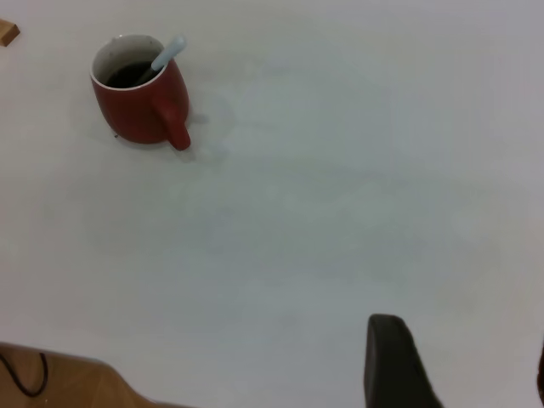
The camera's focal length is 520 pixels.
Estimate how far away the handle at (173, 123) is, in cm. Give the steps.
Physical size ≈ 6.0 cm
Endpoints: (162, 97), (184, 149)
Size in pixels = √((184 − 162)² + (149 − 97)²) = 56 px
Distance from the camera = focal length × physical size ÷ size in pixels = 520 × 6.0 ÷ 56 = 55.7 cm
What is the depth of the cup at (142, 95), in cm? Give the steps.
Physical size ≈ 9.1 cm
Endpoints: (101, 109), (182, 82)
Size in pixels = √((182 − 101)² + (109 − 82)²) = 85 px
Distance from the camera = focal length × physical size ÷ size in pixels = 520 × 9.1 ÷ 85 = 55.7 cm
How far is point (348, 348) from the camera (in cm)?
47.3
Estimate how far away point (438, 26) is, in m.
0.675
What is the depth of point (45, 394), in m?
1.198
